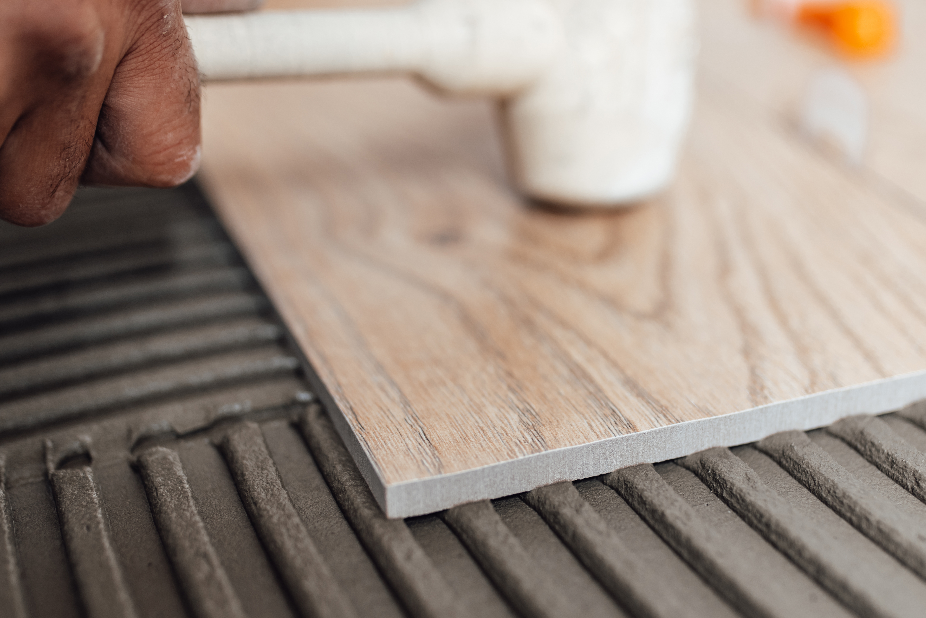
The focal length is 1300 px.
The mallet handle @ (393, 42) lies at roughly 17.9 inches from the camera.
